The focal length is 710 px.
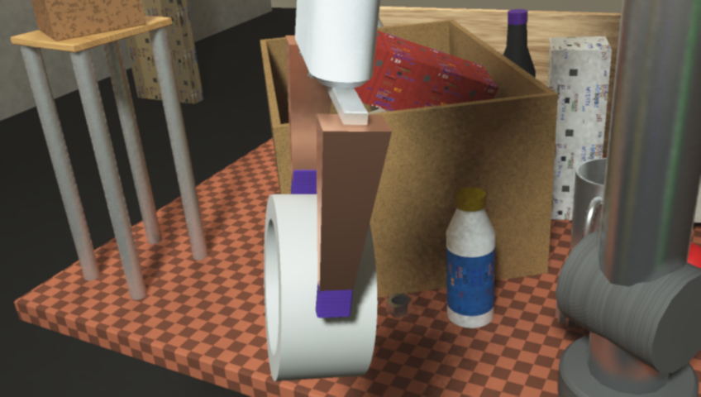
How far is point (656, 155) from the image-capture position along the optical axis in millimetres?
506

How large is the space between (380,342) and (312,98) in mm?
401

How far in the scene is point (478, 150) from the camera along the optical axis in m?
0.757

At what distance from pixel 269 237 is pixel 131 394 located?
1.546 meters

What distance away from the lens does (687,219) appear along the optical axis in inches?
20.93

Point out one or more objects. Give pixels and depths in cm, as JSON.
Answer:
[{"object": "box", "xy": [422, 77], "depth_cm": 83.8}, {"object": "bottle", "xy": [470, 260], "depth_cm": 71.8}]

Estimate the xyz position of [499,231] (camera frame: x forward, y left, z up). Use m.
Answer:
(0.804, -0.169, -0.037)

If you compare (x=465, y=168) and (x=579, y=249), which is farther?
(x=465, y=168)

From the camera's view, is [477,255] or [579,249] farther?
[477,255]

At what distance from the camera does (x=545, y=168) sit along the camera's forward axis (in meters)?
0.778

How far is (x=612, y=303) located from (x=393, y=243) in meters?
0.281

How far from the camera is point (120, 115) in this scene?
896mm

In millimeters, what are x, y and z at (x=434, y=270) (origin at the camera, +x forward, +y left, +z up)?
(814, -96, -83)

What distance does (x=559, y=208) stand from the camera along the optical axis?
0.945 m

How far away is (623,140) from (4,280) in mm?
2313

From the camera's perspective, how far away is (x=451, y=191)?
30.44 inches

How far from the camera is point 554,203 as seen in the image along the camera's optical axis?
94.3 cm

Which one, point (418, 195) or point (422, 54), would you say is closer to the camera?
point (418, 195)
